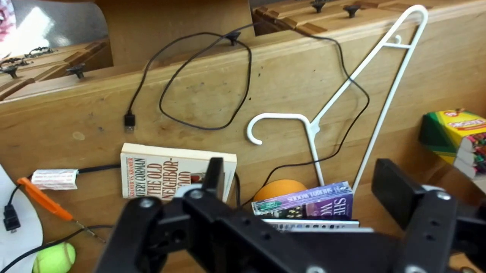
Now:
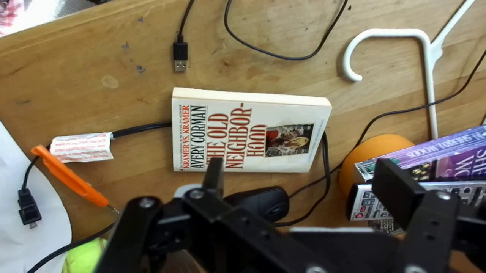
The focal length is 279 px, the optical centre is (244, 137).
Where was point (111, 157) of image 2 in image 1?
[75, 187]
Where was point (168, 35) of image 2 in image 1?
[122, 109]
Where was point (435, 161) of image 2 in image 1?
[304, 205]
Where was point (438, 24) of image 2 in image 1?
[314, 111]
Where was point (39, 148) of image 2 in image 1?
[23, 179]
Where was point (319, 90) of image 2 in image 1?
[232, 148]
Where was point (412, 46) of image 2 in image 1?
[297, 123]
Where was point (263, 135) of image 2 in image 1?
[189, 178]
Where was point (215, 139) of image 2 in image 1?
[153, 179]
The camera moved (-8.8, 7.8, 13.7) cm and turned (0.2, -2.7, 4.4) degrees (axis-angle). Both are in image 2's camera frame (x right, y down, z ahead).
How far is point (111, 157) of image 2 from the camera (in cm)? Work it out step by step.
Match in image 1: (75, 187)
Lens distortion: small
Without the rotation = (75, 187) rotated by (-0.2, 2.7, -4.4) degrees = (97, 199)
Disparity in y = 199 - 157 = 42 px
Pixels from centre = 199 - 137 = 62 px
Depth = (focal length * move down - pixels from centre * move ahead) / disparity = (279 * 7.8 - 62 * 13.7) / 42 = (2176.2 - 849.4) / 42 = 1326.8 / 42 = 31.6 cm
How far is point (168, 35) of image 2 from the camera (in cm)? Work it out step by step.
Match in image 1: (122, 109)
Lens distortion: small
Without the rotation = (122, 109) rotated by (-0.2, 2.7, -4.4) degrees = (136, 119)
Disparity in y = 119 - 35 = 84 px
Pixels from centre = 119 - 137 = -18 px
Depth = (focal length * move down - pixels from centre * move ahead) / disparity = (279 * 7.8 - (-18) * 13.7) / 84 = (2176.2 - (-246.6)) / 84 = 2422.8 / 84 = 28.8 cm
